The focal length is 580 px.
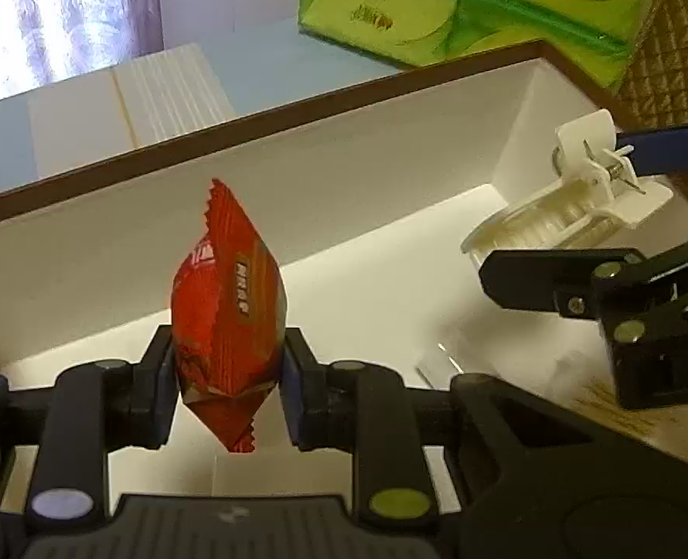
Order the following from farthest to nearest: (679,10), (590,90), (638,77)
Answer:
(638,77)
(679,10)
(590,90)

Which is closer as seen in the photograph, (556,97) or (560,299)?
(560,299)

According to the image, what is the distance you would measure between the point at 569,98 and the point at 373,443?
27.0cm

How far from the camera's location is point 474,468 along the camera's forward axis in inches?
3.33

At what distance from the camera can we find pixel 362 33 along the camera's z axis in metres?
0.429

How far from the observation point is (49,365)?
265 mm

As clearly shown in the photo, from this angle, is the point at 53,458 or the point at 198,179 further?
the point at 198,179

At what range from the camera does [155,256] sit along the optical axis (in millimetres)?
254

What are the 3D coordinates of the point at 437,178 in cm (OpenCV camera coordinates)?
(5.6, -5.8, 33.7)

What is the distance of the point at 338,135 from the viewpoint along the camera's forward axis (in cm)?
25.4

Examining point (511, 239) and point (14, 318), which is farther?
point (14, 318)

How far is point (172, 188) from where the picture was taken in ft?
0.735

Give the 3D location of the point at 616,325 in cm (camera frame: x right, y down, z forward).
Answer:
(6.4, 1.2, 12.4)

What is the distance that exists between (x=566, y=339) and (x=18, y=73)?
4.234ft

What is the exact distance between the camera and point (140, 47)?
1.231 meters

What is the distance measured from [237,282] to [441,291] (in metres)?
0.224

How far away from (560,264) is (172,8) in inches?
48.25

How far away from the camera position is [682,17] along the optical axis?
2.171 ft

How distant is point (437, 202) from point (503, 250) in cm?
19.8

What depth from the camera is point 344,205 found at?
303 mm

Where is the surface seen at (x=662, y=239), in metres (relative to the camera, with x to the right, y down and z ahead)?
(0.169, -0.015, 0.270)

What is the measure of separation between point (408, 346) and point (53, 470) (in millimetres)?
251

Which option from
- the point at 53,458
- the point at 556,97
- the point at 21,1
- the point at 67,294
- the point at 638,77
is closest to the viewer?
the point at 53,458
